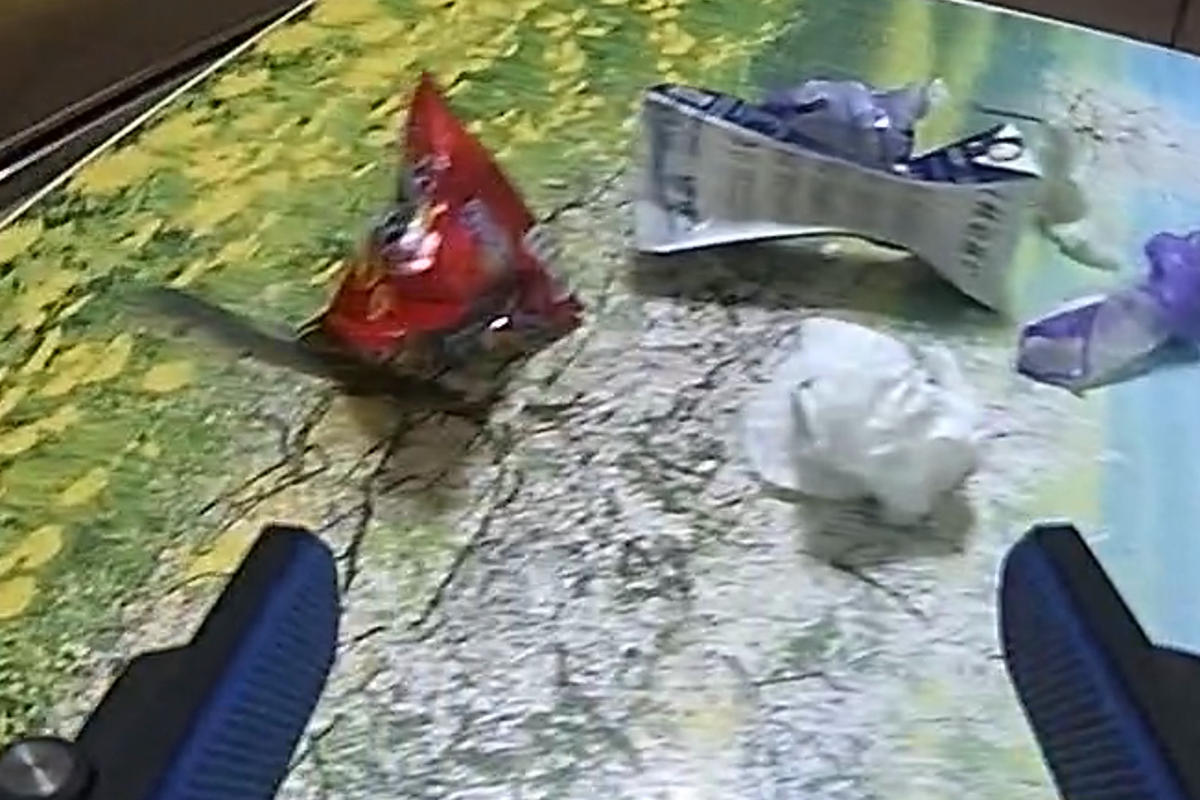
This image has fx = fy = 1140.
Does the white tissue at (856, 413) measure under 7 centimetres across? Yes
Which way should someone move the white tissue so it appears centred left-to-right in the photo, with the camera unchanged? left
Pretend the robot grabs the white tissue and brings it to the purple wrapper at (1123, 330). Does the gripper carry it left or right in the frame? right
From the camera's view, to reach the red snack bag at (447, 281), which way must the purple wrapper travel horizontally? left
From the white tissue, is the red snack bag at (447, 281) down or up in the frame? up
